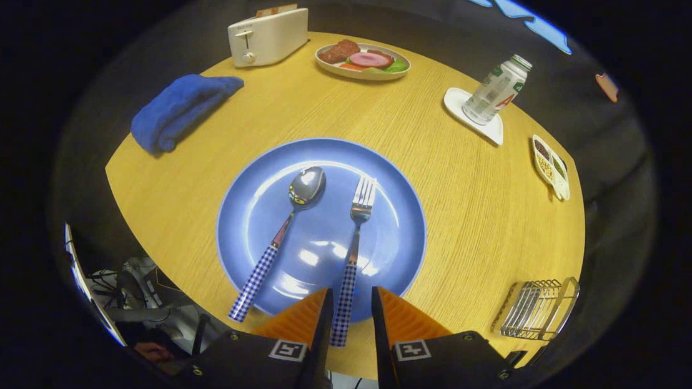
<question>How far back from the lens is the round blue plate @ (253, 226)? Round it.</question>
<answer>Around 0.19 metres</answer>
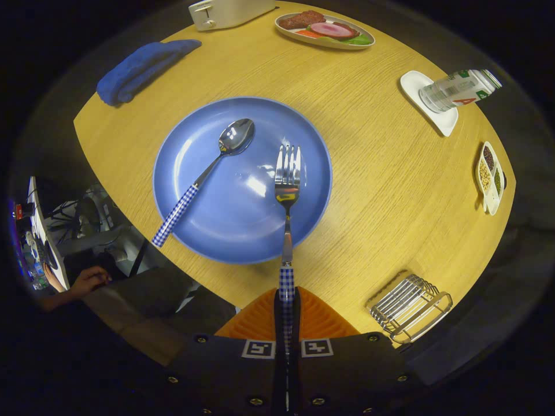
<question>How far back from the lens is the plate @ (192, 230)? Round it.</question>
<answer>Around 0.21 metres</answer>
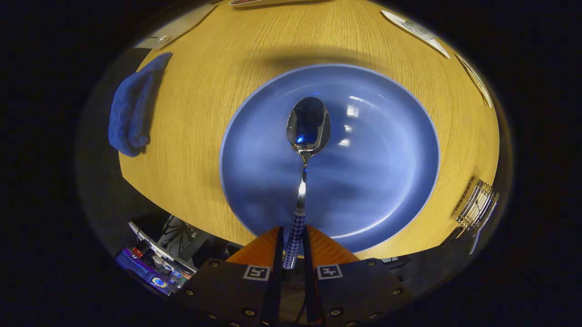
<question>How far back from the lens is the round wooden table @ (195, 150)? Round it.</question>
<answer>Around 0.16 metres</answer>
